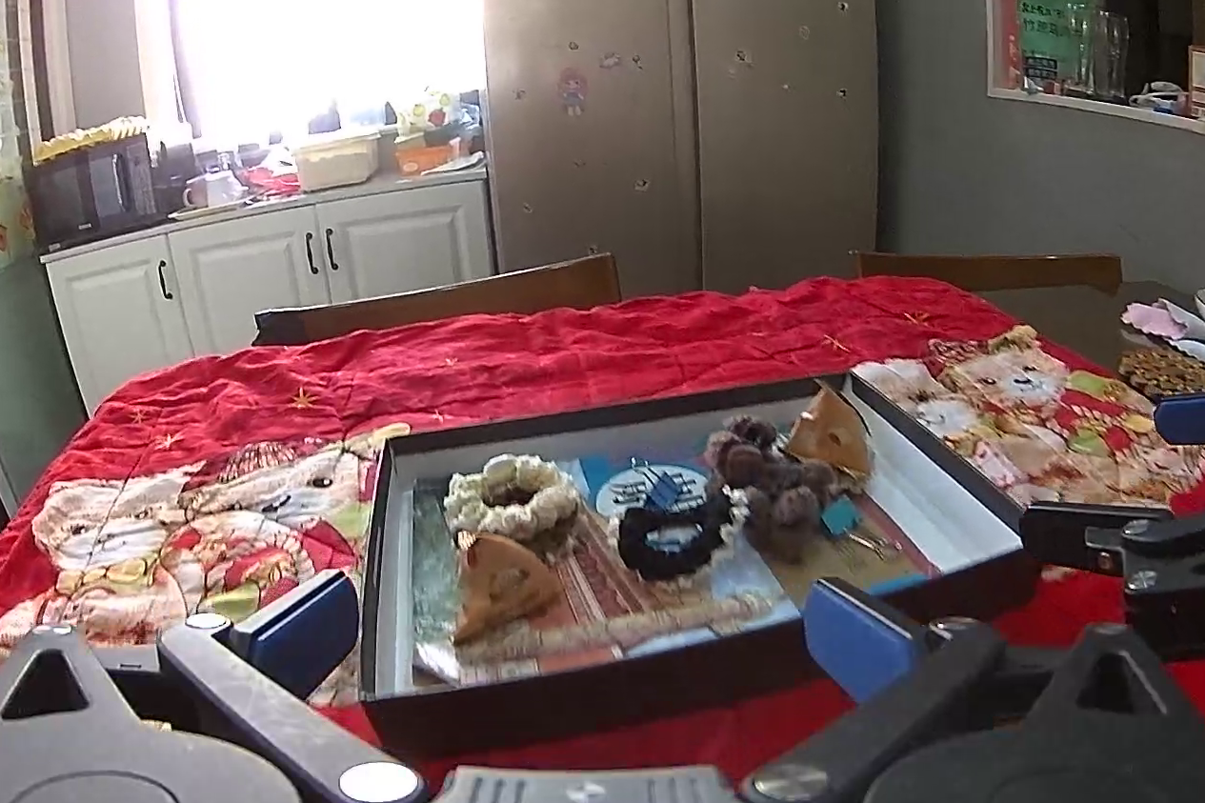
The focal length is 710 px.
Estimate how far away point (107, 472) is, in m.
0.47
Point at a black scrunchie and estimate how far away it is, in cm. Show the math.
Position in the image: (656, 565)
Opposite edges: (619, 550), (723, 528)
Size in the image = √((723 − 619)² + (550 − 528)²) = 106 px
Actual size ≈ 5.4 cm
Depth = focal length × actual size / size in the image = 710 × 5.4 / 106 = 36.2 cm
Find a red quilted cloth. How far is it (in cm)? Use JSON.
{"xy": [789, 332], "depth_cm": 64.4}
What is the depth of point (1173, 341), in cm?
60.8
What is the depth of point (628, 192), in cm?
148.8
